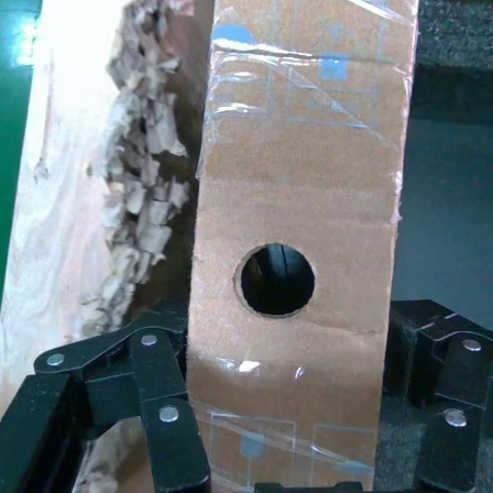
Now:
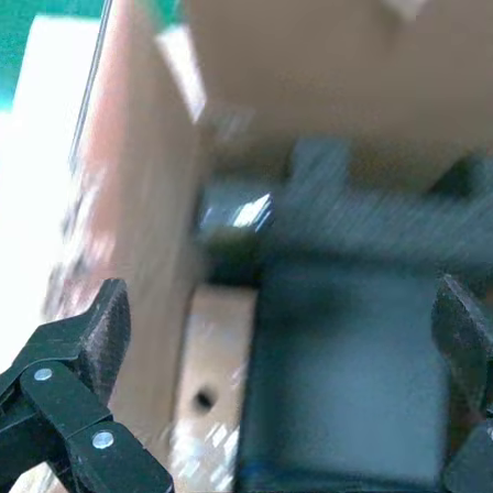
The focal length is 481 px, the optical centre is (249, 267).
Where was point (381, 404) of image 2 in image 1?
[477, 261]
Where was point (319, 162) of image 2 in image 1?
out of view
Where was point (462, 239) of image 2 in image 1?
out of view
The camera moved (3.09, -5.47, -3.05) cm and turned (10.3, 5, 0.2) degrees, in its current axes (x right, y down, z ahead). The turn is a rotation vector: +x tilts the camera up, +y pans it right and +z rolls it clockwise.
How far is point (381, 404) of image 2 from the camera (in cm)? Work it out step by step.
In image 1: (477, 261)
Lens distortion: small
Corrected for the turn = (477, 261) rotated by (-10.3, -5, -0.2) degrees = (430, 346)
Shift in y = 346 - 404 = -58 px
Pixels from centre = 346 - 267 = 79 px
Depth = (focal length * move down - pixels from centre * move ahead) / shift = (481 * (-5.47) - 79 * (-3.05)) / (-58) = (-2631.07 - (-240.95)) / (-58) = -2390.12 / (-58) = 41.2 cm
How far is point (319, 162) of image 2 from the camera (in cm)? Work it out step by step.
In image 1: out of view, so can't triangulate
Estimated depth ~ 33.7 cm
